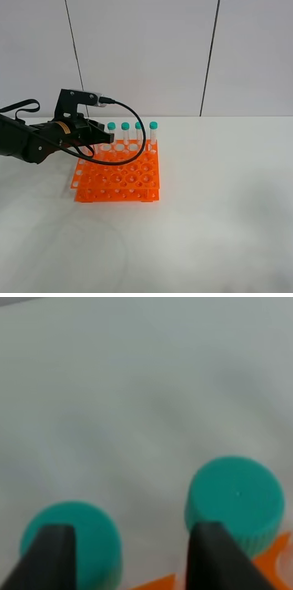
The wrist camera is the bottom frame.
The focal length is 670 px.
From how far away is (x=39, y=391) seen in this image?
30.3 centimetres

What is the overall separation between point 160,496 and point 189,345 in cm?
8.9

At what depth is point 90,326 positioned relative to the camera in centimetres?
33.1

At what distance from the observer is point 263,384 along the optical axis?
1.041 feet

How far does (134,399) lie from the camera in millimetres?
305

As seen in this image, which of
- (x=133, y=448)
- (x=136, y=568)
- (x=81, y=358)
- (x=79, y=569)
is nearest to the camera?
(x=79, y=569)

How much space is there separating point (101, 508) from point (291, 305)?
6.24 inches

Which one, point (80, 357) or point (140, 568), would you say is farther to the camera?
point (80, 357)

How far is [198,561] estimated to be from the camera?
0.357 feet

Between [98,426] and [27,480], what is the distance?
0.041 meters

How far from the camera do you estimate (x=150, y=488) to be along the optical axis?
0.277 metres

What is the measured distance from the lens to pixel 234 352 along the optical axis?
328 mm

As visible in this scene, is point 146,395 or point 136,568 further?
point 146,395

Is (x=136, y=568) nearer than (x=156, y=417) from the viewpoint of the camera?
Yes

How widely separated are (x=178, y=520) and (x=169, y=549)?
1.3cm

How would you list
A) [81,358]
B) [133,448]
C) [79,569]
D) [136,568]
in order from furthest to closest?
[81,358], [133,448], [136,568], [79,569]

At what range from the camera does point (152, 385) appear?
1.020 ft

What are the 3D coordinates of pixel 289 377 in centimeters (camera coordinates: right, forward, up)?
(6.7, 32.1, 3.1)

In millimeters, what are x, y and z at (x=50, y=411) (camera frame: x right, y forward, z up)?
(-43, 296, 14)

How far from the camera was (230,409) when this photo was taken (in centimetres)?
30.6

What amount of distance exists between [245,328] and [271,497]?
211 mm

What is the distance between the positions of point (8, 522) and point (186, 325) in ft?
0.455

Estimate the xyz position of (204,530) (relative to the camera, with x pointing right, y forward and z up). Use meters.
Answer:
(0.010, 0.117, -0.015)
